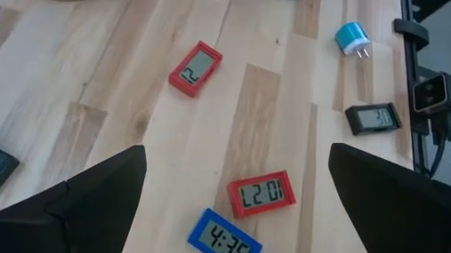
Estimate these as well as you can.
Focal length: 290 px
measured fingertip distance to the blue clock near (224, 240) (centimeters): 18.7
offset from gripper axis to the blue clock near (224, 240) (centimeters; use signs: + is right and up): [-0.2, -15.1]
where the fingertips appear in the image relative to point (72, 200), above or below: above
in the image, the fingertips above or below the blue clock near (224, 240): above
